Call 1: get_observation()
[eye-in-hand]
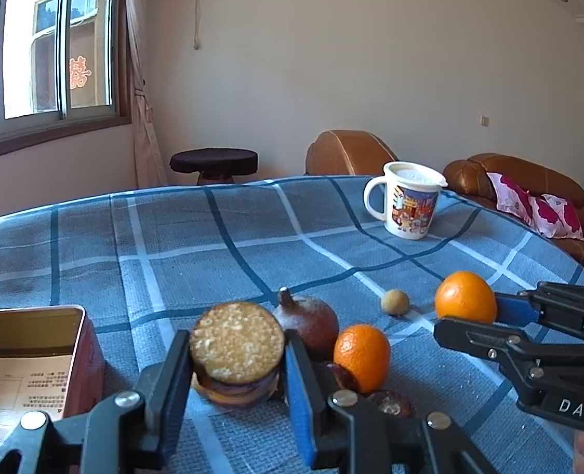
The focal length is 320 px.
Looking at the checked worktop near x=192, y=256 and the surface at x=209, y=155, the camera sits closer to the checked worktop near x=192, y=256.
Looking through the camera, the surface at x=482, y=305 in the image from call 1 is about 15.0 cm away.
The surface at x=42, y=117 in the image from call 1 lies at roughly 114.7 cm from the camera.
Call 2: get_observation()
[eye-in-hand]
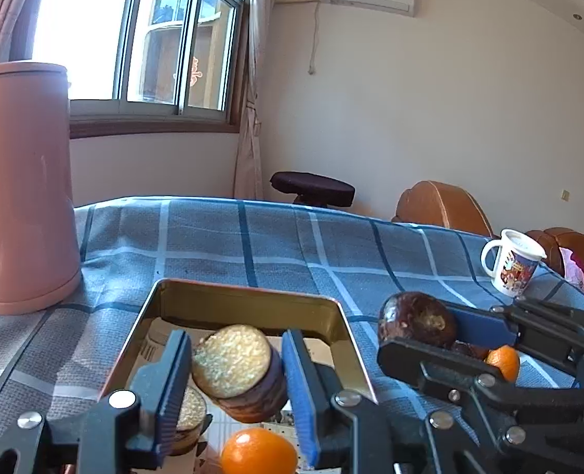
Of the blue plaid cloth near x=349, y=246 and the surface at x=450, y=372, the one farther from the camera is the blue plaid cloth near x=349, y=246.
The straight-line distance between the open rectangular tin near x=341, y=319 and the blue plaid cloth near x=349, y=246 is 21.9 cm.
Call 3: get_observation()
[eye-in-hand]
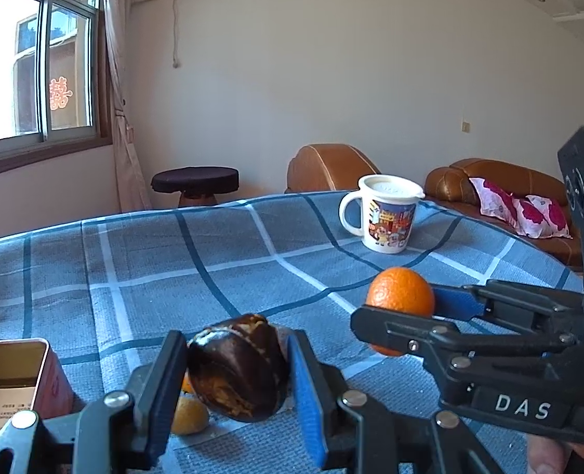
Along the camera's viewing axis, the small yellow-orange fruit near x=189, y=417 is 15.7 cm out.
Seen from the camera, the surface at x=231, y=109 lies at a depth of 229.4 cm.
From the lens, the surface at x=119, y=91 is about 188.9 cm away.
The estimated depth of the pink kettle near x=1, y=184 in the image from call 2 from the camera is 17.7 cm.
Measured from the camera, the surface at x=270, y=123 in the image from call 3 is 235.7 cm away.
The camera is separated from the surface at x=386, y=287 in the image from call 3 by 15.7 cm.
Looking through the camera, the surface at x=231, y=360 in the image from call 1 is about 9.9 cm away.
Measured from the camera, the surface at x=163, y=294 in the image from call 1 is 27.1 cm away.
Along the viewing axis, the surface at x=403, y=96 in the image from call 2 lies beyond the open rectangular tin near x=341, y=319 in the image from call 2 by 201.2 cm.
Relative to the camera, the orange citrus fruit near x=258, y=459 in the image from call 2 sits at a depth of 12.3 cm.
